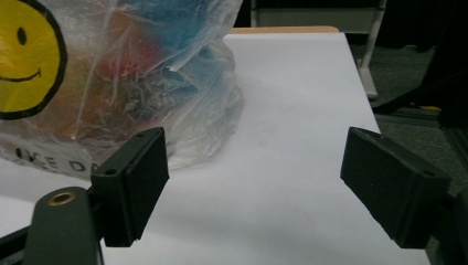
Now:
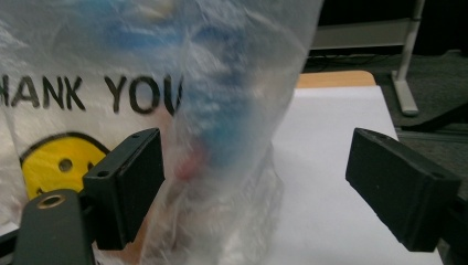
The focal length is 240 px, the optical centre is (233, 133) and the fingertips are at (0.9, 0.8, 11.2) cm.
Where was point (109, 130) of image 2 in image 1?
out of view
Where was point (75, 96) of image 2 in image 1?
out of view
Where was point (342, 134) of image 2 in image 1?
[309, 69]
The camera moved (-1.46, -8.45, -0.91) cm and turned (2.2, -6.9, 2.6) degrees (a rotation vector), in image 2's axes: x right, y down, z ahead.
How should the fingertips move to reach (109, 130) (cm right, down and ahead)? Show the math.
Same point in image 1: out of view, so can't triangulate
Estimated depth: about 14.7 cm
Right of the camera = (x - centre x) * depth / focal length = (109 - 233) * 14.7 / 240 = -7.6 cm
Down from the camera = (y - centre y) * depth / focal length = (130 - 133) * 14.7 / 240 = -0.2 cm
Offset = (right, down, depth) - fingertips = (-7.6, -0.2, 14.7) - (0.9, 0.8, 11.2) = (-8.5, -1.0, 3.5) cm
Is that point where the fingertips would close? no
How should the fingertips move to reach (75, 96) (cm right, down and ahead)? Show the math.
Same point in image 1: out of view, so can't triangulate
Estimated depth: about 14.6 cm
Right of the camera = (x - centre x) * depth / focal length = (75 - 233) * 14.6 / 240 = -9.6 cm
Down from the camera = (y - centre y) * depth / focal length = (96 - 133) * 14.6 / 240 = -2.3 cm
Offset = (right, down, depth) - fingertips = (-9.6, -2.3, 14.6) - (0.9, 0.8, 11.2) = (-10.5, -3.1, 3.4) cm
Is that point where the fingertips would close? no
